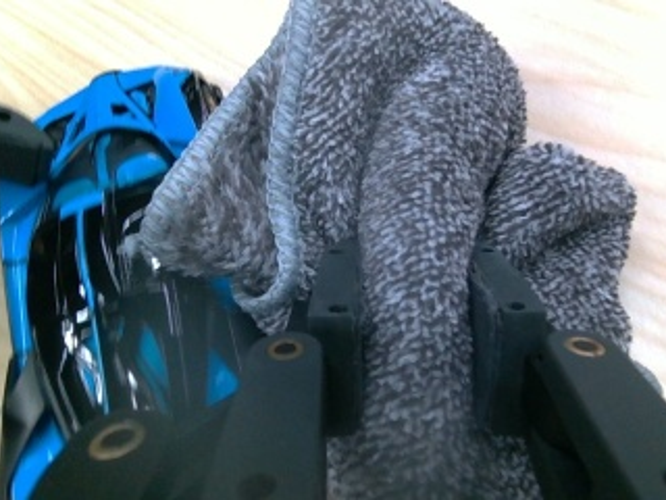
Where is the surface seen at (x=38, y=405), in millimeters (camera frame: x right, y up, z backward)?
(-65, -34, -105)

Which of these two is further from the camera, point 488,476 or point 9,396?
point 9,396

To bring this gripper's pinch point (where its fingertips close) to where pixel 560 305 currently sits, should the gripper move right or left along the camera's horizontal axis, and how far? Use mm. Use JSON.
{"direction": "right", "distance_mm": 29}

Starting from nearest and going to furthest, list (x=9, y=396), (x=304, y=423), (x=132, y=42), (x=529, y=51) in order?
(x=304, y=423) → (x=9, y=396) → (x=529, y=51) → (x=132, y=42)

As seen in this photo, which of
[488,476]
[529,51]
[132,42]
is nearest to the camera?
[488,476]

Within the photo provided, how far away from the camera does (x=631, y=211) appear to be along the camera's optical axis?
0.095 metres

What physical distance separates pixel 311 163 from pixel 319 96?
0.044ft

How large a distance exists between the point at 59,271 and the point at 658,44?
19.0 cm

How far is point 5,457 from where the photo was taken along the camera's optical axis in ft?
0.336

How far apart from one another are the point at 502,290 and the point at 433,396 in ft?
0.068

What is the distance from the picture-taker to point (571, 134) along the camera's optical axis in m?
0.135

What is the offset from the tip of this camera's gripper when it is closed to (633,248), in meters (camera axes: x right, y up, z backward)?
(0.066, 0.007, -0.008)

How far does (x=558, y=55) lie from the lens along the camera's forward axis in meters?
0.145

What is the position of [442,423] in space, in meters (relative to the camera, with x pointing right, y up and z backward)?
(0.018, -0.028, -0.072)

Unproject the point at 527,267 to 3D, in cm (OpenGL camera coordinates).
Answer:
(4.1, -0.4, -9.3)

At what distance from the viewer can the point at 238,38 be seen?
0.564 feet

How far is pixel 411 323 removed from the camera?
7.5 centimetres

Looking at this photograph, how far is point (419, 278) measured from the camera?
0.078 m

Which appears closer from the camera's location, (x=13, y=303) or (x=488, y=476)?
(x=488, y=476)

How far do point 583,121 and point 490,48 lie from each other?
2.30 inches

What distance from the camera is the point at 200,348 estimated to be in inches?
3.64

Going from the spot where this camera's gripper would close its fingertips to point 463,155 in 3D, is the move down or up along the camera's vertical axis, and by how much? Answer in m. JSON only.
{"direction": "up", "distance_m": 0.025}

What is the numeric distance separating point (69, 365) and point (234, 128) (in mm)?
65

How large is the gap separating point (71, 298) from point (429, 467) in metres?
0.089

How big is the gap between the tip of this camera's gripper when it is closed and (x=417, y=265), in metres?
0.033

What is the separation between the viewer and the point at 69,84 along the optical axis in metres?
0.178
